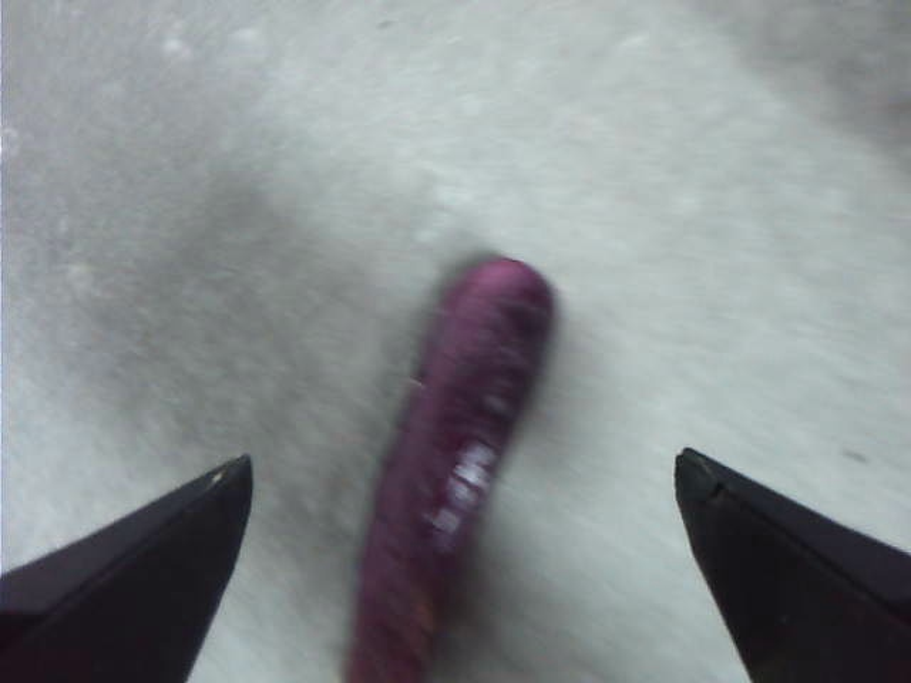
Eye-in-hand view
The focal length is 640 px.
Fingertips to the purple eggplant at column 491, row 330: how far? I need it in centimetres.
9.0 cm
